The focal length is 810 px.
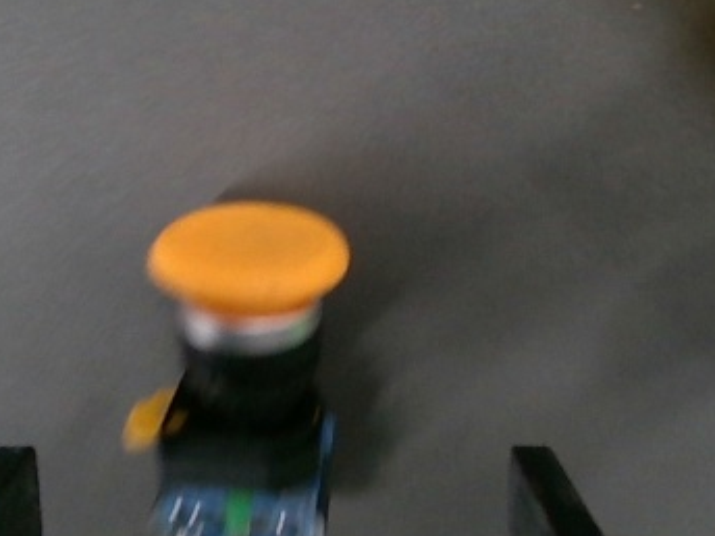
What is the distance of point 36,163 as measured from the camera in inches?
6.60

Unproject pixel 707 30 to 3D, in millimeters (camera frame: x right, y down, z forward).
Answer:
(70, -48, 160)

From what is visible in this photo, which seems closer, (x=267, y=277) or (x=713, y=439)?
(x=267, y=277)

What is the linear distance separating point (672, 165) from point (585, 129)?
20mm

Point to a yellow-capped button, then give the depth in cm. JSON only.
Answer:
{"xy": [240, 399], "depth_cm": 15.3}

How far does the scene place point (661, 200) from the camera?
6.81 inches

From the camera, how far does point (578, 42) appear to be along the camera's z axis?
0.160 meters

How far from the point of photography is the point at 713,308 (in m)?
0.182

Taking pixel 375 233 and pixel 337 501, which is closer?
pixel 375 233

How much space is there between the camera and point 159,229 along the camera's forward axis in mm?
174

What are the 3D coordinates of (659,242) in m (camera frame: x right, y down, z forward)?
(0.065, -0.006, 0.176)

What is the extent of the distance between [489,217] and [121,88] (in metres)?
0.082

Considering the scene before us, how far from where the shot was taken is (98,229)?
173mm

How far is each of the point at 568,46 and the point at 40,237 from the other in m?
0.119

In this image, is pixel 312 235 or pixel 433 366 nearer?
pixel 312 235

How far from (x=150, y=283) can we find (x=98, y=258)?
0.013 m

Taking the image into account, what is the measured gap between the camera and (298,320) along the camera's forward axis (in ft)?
0.499

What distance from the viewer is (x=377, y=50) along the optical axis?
0.527 feet
